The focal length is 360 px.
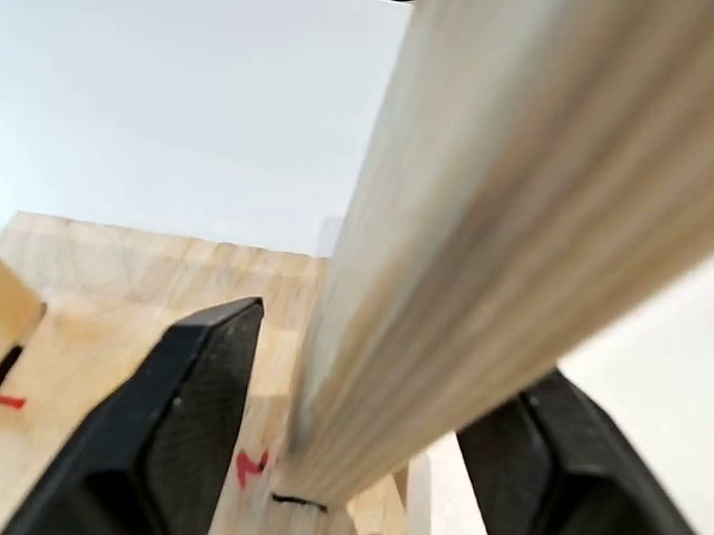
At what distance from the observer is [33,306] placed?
0.104 metres

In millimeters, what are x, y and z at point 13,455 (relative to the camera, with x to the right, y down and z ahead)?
(-88, 48, 87)

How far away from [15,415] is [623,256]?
0.137 metres

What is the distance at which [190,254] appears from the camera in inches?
4.89

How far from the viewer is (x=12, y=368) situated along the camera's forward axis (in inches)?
3.88

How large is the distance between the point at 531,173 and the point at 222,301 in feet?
0.332

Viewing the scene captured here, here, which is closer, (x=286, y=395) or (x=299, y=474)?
(x=299, y=474)

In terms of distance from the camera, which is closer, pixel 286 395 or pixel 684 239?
pixel 684 239

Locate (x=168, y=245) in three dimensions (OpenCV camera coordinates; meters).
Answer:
(-0.066, -0.008, 0.126)

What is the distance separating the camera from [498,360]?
46 millimetres

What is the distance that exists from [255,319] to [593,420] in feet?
0.249

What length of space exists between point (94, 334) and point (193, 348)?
6.5cm

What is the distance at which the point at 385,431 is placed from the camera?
0.059 metres

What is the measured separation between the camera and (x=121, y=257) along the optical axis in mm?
122

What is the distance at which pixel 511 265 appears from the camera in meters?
0.038

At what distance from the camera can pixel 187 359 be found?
0.062 meters

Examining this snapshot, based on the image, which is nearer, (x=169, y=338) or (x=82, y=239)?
(x=169, y=338)

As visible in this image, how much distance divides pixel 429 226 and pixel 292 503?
0.270 feet

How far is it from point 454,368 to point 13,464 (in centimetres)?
11.3

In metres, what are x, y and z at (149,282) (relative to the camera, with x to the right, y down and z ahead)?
(-0.068, 0.005, 0.117)

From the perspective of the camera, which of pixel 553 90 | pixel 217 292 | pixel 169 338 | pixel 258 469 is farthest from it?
pixel 217 292

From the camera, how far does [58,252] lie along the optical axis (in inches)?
4.78

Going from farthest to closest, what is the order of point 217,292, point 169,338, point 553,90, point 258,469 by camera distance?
1. point 217,292
2. point 258,469
3. point 169,338
4. point 553,90
